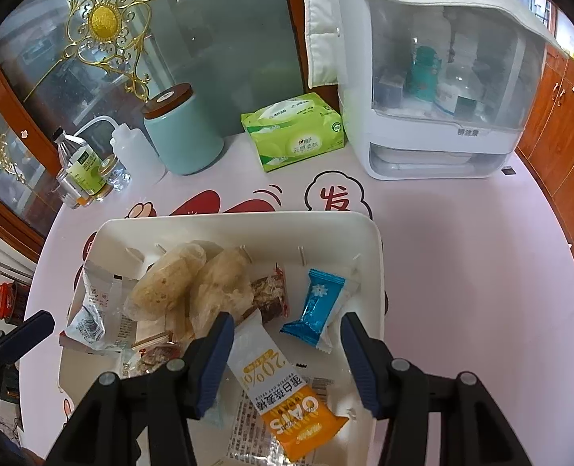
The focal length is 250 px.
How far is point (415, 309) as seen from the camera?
21.8 centimetres

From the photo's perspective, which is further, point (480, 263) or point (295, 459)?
point (480, 263)

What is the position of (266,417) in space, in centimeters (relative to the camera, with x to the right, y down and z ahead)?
(-1.5, 13.0, 13.6)

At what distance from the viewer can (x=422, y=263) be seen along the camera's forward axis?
0.243 metres

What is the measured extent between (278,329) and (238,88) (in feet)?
1.334

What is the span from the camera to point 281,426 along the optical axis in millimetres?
129

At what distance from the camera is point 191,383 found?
2.61 inches

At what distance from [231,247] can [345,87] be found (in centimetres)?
24.1

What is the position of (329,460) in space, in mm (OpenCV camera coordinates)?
(38, 194, 139)

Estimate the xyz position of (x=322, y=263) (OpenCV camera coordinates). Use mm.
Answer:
(37, 32, 252)

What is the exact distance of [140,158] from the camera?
1.172 ft

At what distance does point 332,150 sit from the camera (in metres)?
0.352

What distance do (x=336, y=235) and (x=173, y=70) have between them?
0.405 m

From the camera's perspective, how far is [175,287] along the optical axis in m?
0.208

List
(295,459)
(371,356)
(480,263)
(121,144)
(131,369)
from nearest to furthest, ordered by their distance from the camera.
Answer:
(371,356) → (295,459) → (131,369) → (480,263) → (121,144)

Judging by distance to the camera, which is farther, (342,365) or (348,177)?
(348,177)

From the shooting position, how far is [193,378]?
6.8 centimetres

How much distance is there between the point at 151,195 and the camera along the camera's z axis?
0.387 m

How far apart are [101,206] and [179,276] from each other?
14.89 inches

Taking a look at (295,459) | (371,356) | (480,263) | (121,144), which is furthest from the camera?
(121,144)

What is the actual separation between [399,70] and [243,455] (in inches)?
16.09
